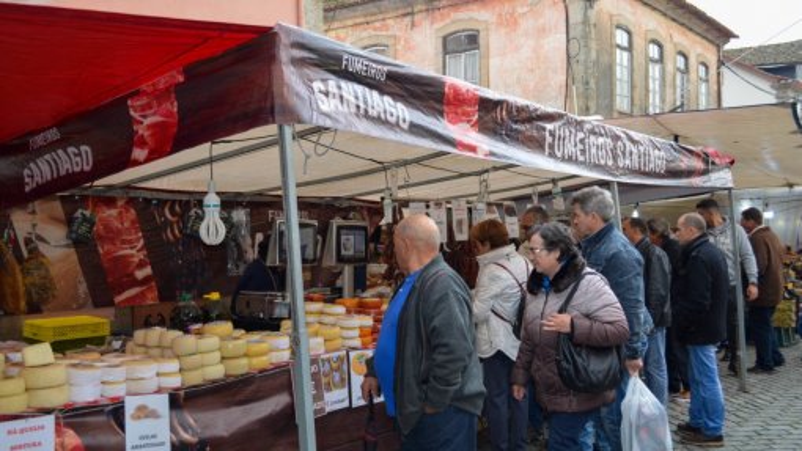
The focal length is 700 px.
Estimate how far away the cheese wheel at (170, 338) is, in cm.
401.0
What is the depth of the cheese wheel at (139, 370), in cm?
360.7
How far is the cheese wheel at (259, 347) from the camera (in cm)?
409.8
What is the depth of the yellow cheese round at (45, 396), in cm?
329.1
